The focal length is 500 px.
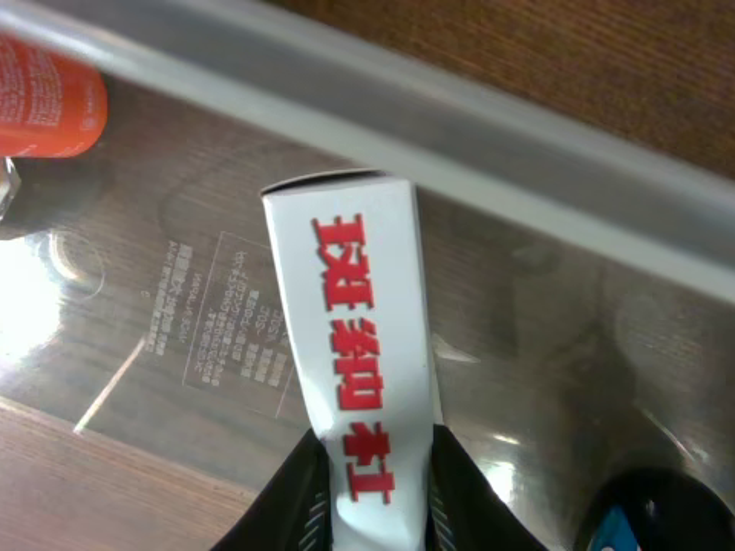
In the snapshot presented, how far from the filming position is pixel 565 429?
13.9cm

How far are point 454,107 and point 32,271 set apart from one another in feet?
0.407

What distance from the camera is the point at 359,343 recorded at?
0.081 m

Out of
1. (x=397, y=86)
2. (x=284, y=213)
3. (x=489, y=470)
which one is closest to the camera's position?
(x=284, y=213)

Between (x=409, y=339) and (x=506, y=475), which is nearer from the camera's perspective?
(x=409, y=339)

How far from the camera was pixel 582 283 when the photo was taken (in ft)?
0.417

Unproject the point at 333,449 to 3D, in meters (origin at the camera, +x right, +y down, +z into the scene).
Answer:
(-0.006, 0.030, 0.085)

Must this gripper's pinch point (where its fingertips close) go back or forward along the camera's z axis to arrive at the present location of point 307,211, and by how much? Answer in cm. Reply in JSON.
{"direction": "back", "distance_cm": 1.9}

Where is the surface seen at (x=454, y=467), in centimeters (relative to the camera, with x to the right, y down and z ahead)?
(1.3, 2.9, 7.4)

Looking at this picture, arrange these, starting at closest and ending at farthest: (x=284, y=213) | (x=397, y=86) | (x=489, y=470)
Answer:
1. (x=284, y=213)
2. (x=397, y=86)
3. (x=489, y=470)

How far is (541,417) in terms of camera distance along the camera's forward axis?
5.45 inches

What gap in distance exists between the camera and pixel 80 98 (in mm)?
110

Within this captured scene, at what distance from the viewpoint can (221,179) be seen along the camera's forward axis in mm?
129

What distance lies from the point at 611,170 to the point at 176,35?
0.112m

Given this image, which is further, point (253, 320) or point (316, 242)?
point (253, 320)

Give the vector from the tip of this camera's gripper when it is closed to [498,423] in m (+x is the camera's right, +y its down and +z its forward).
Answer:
(0.035, 0.008, 0.045)

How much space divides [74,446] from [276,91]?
0.126 m

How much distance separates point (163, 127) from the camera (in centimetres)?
12.7

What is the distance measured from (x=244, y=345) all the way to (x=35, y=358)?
6.5 cm

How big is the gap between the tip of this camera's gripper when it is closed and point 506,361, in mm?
54

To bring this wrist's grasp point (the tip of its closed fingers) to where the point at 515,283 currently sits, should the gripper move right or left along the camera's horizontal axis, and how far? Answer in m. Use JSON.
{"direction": "right", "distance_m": 0.036}

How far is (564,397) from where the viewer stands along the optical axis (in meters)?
0.136

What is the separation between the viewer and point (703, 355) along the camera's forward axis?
0.129 metres

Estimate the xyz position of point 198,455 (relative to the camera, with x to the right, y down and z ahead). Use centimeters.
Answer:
(-5.2, 5.5, 15.4)

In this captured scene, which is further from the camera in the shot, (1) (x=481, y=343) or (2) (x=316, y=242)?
(1) (x=481, y=343)

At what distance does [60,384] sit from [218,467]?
0.054 m
